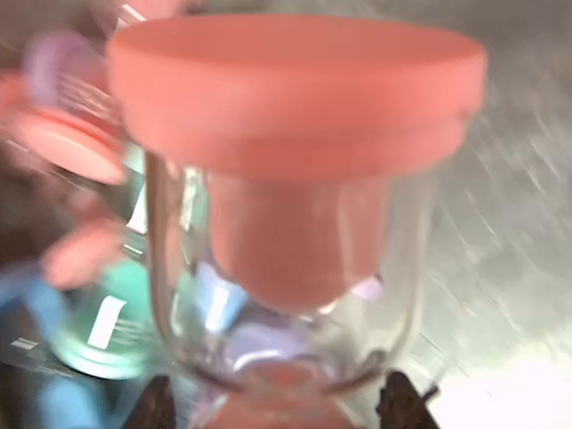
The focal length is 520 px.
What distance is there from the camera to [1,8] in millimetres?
294

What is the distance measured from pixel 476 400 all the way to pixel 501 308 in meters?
0.038

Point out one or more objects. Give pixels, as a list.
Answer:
- pink-capped hourglass (293, 108)

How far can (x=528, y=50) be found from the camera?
0.209 metres

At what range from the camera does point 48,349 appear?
28.0cm

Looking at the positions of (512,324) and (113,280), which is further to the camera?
(113,280)

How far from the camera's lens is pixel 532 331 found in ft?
0.735

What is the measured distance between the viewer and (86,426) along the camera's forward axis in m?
0.271

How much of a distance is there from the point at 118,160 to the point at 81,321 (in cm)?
8.7

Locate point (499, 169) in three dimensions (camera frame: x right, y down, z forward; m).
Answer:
(0.088, -0.019, 0.219)

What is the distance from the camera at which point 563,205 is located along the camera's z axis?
21.4 centimetres

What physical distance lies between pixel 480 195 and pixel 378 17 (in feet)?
0.275

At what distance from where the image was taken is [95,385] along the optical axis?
0.914ft

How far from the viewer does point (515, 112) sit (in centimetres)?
21.4

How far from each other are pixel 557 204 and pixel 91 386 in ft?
0.756

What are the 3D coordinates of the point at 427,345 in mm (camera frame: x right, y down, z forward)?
(60, 50, 239)
